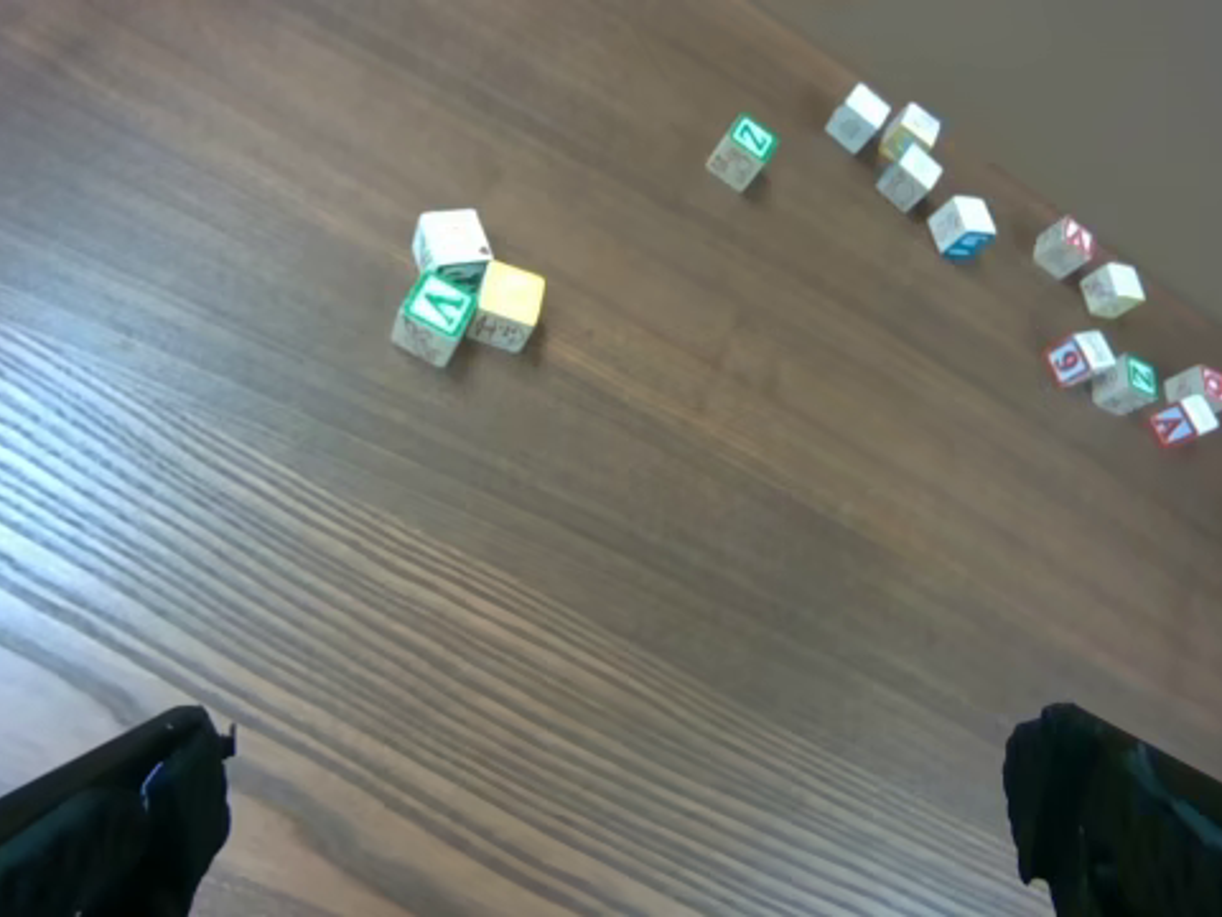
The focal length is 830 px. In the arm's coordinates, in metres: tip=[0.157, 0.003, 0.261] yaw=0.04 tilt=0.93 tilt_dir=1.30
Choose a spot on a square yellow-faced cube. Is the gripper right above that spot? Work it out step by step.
Square yellow-faced cube: pixel (512, 289)
Going straight down, the gripper lands at: (362, 800)
Offset right in the picture ≈ 0.040 m
Offset up in the picture ≈ 0.238 m
Picture right, in the arm's axes = (cos(yaw), sin(yaw)) = (cos(0.04), sin(0.04)) = (0.999, 0.040)
Picture up, in the arm's axes = (-sin(yaw), cos(yaw)) = (-0.040, 0.999)
Move = offset right · picture right + offset up · picture up = 0.040 · (0.999, 0.040) + 0.238 · (-0.040, 0.999) = (0.030, 0.239) m
New position = tip + move = (0.157, 0.003) + (0.030, 0.239) = (0.187, 0.242) m
Distance to move = √(0.030² + 0.239²) = 0.241 m
Lined up (within 0.02 m)? 0.241 ≥ 0.02, so no
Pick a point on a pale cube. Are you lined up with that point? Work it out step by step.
Pale cube: pixel (451, 240)
Going straight down, the gripper lands at: (362, 800)
Offset right in the picture ≈ 0.006 m
Offset up in the picture ≈ 0.257 m
Picture right, in the arm's axes = (cos(yaw), sin(yaw)) = (cos(0.04), sin(0.04)) = (0.999, 0.040)
Picture up, in the arm's axes = (-sin(yaw), cos(yaw)) = (-0.040, 0.999)
Move = offset right · picture right + offset up · picture up = 0.006 · (0.999, 0.040) + 0.257 · (-0.040, 0.999) = (-0.004, 0.257) m
New position = tip + move = (0.157, 0.003) + (-0.004, 0.257) = (0.153, 0.260) m
Distance to move = √((-0.004)² + 0.257²) = 0.257 m
Lined up (within 0.02 m)? 0.257 ≥ 0.02, so no
